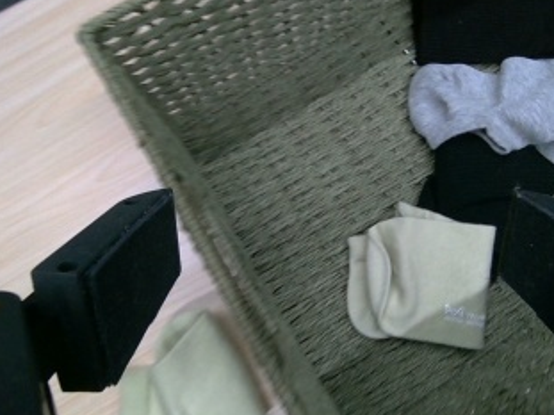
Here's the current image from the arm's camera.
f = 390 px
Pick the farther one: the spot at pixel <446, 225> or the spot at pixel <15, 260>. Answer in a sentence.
My answer is the spot at pixel <15, 260>.
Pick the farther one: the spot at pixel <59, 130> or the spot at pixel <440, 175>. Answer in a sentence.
My answer is the spot at pixel <59, 130>.
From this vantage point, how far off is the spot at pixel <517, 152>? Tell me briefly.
Roughly 25.1 cm from the viewpoint.
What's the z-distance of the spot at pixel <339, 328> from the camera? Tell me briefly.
About 25.5 cm.
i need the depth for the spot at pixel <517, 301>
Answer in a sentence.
It's 24.4 cm away.
